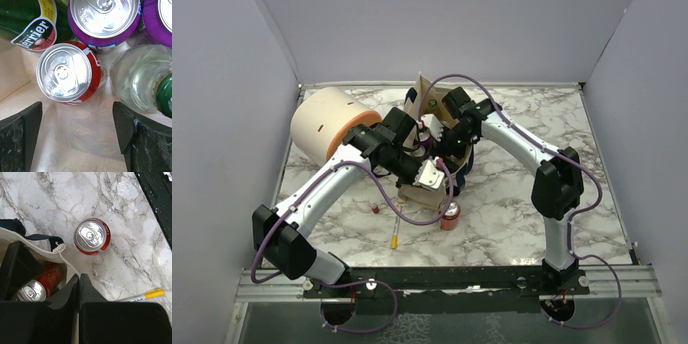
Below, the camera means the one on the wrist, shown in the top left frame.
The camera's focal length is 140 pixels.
I'm trying to figure out if the bagged red can at <65, 73> or the spot at pixel <77, 119> is closer to the camera. Which?
bagged red can at <65, 73>

Depth reading at the green Perrier bottle at <16, 21> (m)? Number only.
0.097

I need to know which of the spot at pixel <81, 80> and the spot at pixel <73, 114> is farther from the camera.
spot at pixel <73, 114>

From this vantage point, how far off is the spot at pixel <36, 96> (m)? Number only.
0.197

For the spot at pixel <44, 15> and the spot at pixel <111, 159>, which is farther from the camera?
spot at pixel <111, 159>

